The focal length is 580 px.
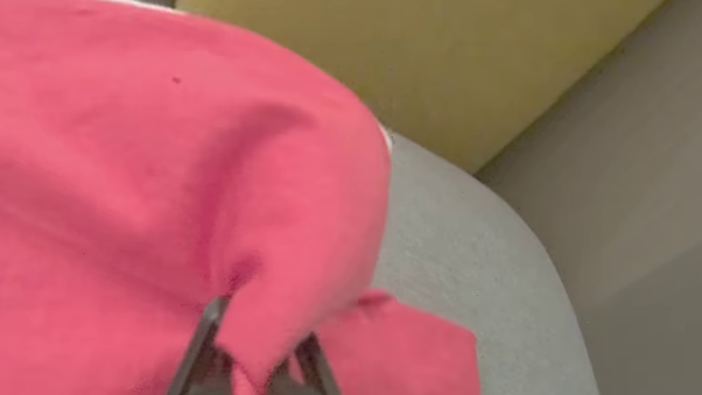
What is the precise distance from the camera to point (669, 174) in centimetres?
41.5

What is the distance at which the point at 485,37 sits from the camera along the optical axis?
0.440 meters

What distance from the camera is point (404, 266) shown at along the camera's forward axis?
0.305 meters

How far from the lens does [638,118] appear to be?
0.452 metres

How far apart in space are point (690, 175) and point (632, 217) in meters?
0.042

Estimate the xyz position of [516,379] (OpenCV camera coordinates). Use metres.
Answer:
(0.083, 0.093, 0.301)

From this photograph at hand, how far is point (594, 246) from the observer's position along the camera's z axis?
442mm

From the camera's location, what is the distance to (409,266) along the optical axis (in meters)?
0.309

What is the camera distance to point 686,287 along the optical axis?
1.304 ft

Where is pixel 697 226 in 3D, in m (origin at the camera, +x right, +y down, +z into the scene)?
(0.205, 0.019, 0.382)

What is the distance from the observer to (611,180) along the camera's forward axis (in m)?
0.452

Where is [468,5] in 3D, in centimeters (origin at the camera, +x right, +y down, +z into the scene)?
(7.6, -12.7, 42.2)

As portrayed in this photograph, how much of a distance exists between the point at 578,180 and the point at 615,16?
11.5cm

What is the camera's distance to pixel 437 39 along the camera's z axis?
439 millimetres

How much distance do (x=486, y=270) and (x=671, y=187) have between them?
5.73 inches

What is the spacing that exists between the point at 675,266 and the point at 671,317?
2.20 inches
